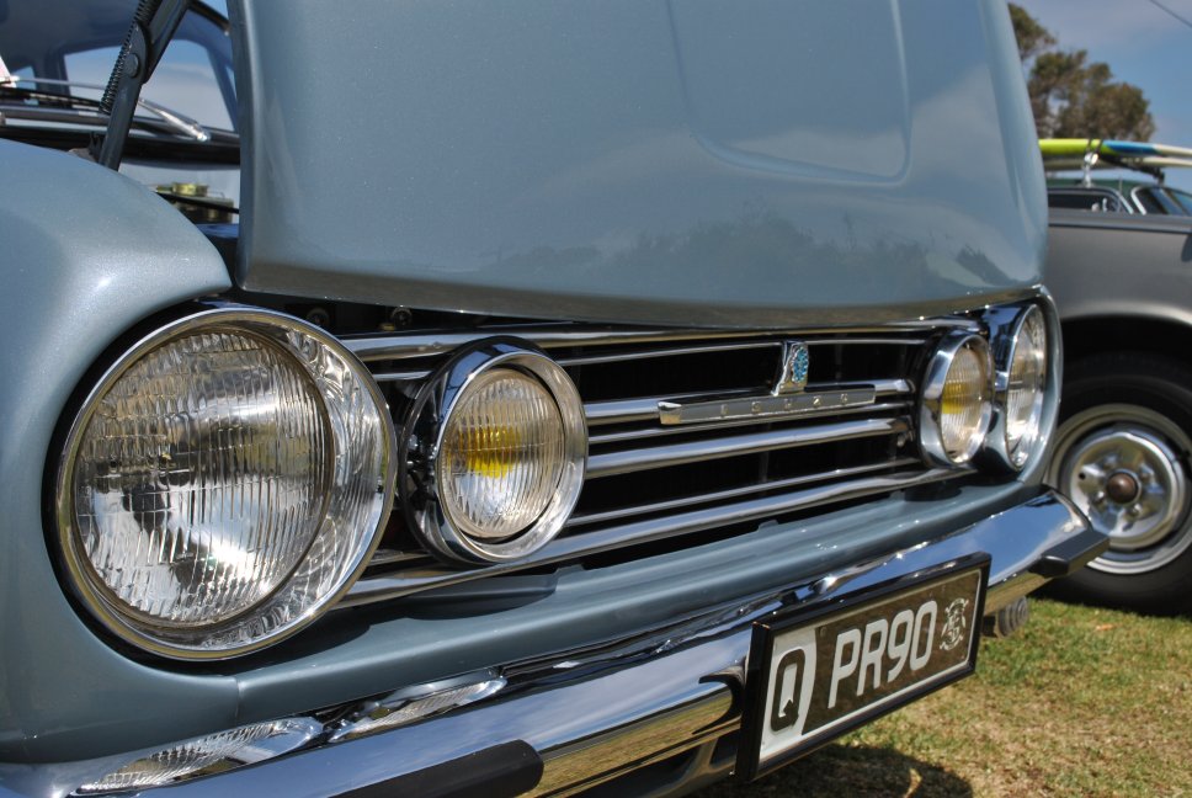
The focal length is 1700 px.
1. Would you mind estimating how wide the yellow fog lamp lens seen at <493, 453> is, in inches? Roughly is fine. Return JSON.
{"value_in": 5}
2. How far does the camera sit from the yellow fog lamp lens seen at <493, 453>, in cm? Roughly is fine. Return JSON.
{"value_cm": 131}
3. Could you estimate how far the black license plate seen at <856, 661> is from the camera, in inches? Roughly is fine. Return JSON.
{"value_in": 58}
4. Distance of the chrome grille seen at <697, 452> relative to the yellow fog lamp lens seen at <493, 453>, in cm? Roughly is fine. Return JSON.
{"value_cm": 22}
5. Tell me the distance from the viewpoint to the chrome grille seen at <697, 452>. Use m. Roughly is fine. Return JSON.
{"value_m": 1.46}
